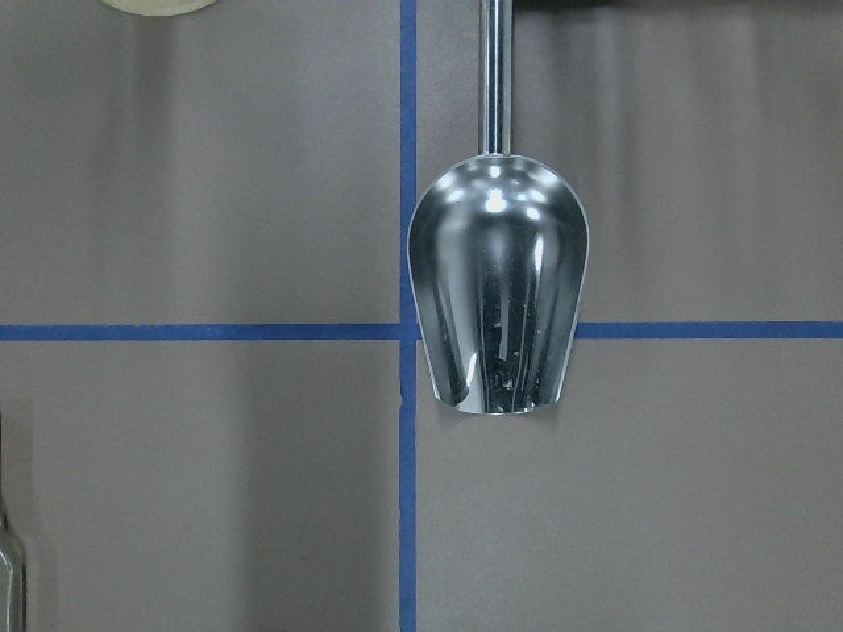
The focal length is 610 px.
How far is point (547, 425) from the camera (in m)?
0.363
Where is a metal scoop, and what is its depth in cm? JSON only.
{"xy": [498, 282], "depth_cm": 32.9}
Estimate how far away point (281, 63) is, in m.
0.379
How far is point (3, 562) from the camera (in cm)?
37.9
